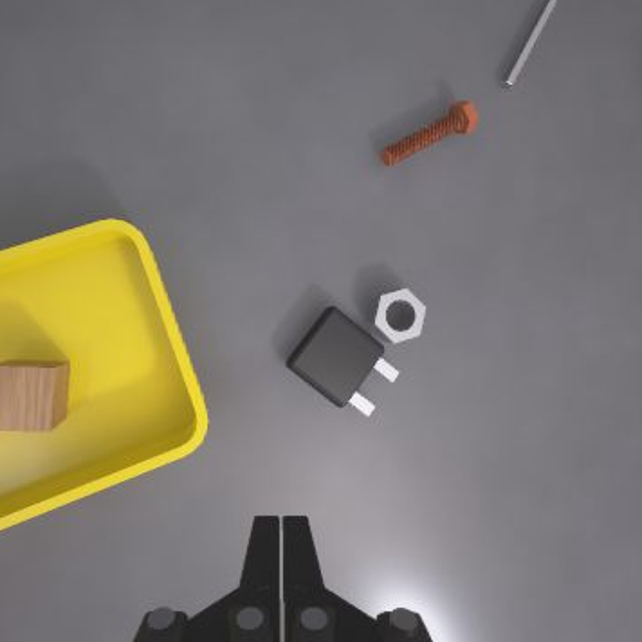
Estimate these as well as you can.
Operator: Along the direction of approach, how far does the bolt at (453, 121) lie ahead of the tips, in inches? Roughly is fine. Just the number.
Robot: 7
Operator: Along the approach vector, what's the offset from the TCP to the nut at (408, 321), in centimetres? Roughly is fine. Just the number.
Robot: 15
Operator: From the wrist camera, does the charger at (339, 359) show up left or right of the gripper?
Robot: right
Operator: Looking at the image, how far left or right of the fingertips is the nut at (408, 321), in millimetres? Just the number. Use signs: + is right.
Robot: 69
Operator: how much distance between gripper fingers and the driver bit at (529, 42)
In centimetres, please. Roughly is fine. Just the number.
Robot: 30
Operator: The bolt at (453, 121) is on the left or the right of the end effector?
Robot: right
